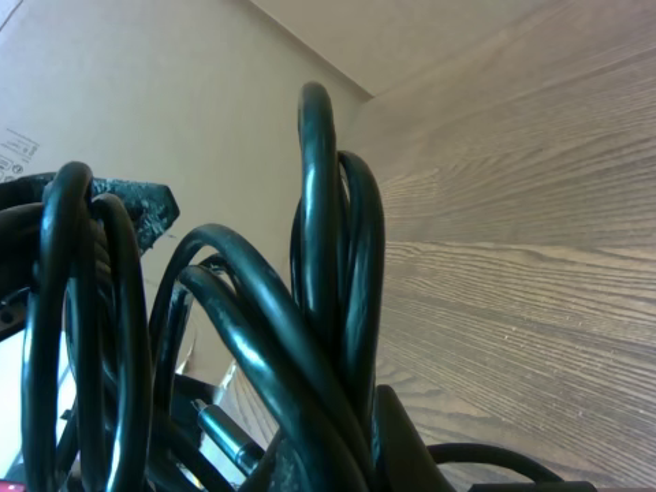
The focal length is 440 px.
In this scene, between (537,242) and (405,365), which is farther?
(405,365)

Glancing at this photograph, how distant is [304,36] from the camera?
0.962 m

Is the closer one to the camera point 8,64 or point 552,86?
point 552,86

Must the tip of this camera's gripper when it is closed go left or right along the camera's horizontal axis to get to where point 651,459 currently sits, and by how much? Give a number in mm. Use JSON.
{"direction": "right", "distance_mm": 192}

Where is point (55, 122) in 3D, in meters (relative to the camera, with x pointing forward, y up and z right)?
(0.867, 0.231, -0.507)

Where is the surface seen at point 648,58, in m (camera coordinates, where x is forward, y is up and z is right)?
(0.398, 0.181, 0.308)

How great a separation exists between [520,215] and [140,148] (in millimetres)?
763

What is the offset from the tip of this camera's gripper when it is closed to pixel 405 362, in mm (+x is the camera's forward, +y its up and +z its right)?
(410, -100, 82)

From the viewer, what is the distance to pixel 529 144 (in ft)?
1.604

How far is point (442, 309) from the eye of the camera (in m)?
0.489

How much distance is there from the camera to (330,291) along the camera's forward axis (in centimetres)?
8.0

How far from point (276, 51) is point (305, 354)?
1061mm

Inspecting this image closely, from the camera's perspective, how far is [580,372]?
1.052 ft

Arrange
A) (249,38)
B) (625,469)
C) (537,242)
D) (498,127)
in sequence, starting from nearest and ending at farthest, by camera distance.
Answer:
(625,469)
(537,242)
(498,127)
(249,38)

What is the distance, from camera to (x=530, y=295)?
0.392 metres

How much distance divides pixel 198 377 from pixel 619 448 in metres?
0.846

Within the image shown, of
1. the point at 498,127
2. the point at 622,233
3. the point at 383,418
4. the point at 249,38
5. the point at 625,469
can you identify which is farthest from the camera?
the point at 249,38

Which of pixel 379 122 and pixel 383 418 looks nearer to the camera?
pixel 383 418

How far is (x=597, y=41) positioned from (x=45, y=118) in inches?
35.87

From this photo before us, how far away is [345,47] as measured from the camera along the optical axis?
0.923m

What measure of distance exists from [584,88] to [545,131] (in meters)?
0.058

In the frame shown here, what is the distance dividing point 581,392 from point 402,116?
2.105ft

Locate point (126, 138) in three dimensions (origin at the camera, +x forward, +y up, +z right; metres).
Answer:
(0.913, 0.213, -0.398)

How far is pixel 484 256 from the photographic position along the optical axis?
0.471 meters

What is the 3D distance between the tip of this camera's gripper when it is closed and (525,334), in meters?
0.333

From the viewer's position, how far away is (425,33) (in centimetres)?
76.5

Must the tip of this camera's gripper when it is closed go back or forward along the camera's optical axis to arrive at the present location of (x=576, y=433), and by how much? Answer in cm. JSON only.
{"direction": "forward", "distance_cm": 20.8}
